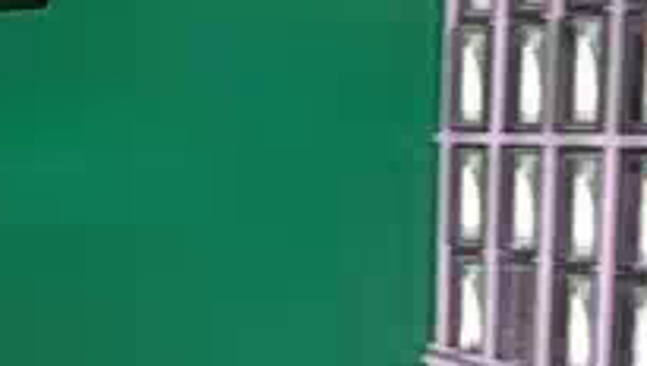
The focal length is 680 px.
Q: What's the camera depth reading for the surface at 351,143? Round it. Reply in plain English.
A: The camera sees the surface at 351,143 at a depth of 46 centimeters.
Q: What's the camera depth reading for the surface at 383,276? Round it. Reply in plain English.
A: The camera sees the surface at 383,276 at a depth of 49 centimeters.
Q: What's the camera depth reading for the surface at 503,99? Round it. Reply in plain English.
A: The camera sees the surface at 503,99 at a depth of 47 centimeters.
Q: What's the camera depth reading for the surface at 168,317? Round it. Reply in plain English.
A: The camera sees the surface at 168,317 at a depth of 39 centimeters.
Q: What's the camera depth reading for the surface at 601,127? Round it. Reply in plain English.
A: The camera sees the surface at 601,127 at a depth of 42 centimeters.
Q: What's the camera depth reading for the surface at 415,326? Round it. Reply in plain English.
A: The camera sees the surface at 415,326 at a depth of 51 centimeters.
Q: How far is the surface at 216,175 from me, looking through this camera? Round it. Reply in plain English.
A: The surface at 216,175 lies at roughly 40 centimeters from the camera.
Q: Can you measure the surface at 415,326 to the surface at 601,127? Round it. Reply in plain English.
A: The estimated distance from the surface at 601,127 to the surface at 415,326 is 20 centimeters.
